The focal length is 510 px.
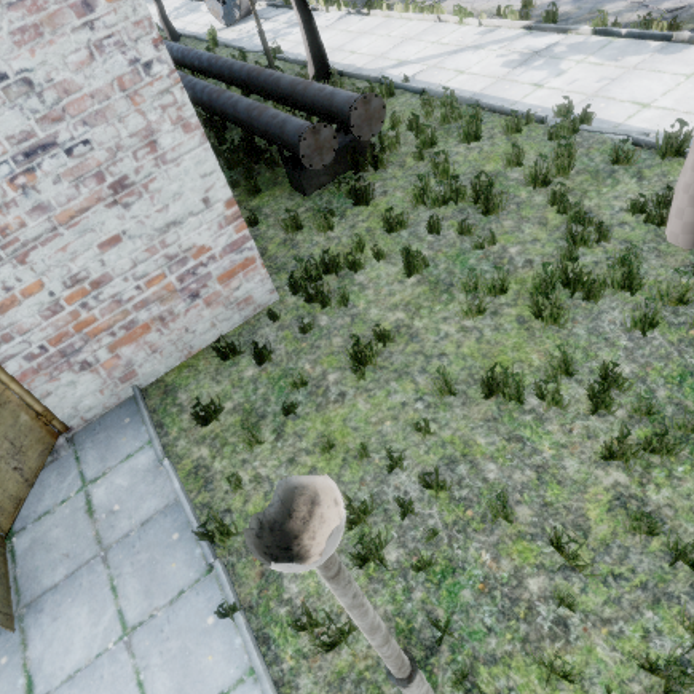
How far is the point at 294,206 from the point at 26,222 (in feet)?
16.3

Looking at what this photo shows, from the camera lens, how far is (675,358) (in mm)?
5455

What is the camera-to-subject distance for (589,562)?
4.40 metres

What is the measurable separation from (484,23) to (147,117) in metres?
10.4

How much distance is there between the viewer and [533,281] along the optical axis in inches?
245

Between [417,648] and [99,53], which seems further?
[99,53]

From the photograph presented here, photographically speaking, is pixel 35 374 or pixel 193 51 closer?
pixel 35 374

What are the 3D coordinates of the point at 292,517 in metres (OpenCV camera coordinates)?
(-0.19, 0.57, 1.70)

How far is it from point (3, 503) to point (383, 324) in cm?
508

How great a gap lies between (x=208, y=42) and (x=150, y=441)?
17.0m

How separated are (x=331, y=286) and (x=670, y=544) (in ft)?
15.8

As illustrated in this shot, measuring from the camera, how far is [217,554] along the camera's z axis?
16.7ft

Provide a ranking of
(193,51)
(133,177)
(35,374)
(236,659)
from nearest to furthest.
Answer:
(236,659), (133,177), (35,374), (193,51)

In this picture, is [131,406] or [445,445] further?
[131,406]

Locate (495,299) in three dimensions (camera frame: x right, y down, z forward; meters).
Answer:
(1.79, -0.60, 6.54)

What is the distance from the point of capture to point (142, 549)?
531 centimetres

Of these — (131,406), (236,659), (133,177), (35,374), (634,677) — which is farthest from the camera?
(131,406)

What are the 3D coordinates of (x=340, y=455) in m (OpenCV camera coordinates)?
(-0.10, 1.16, 5.55)

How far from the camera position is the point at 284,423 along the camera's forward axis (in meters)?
6.00

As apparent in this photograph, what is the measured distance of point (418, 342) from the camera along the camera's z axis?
636 centimetres

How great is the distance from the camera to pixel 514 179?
8095 mm

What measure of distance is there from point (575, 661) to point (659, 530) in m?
1.21

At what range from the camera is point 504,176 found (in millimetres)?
8211
